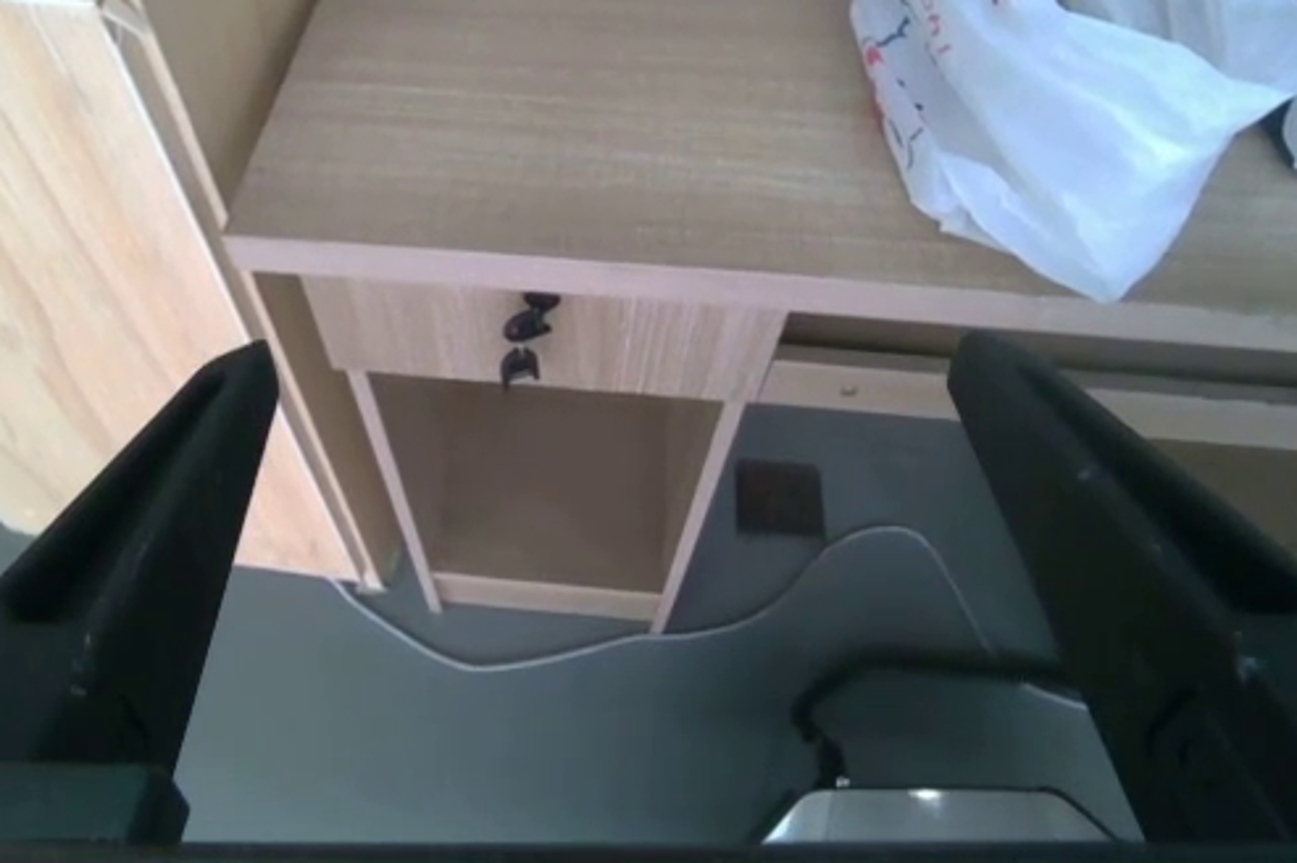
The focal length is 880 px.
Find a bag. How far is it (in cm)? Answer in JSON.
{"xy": [1069, 74], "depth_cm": 37.6}
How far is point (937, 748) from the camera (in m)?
0.971
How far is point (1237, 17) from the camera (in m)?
0.426
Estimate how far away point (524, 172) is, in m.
0.488
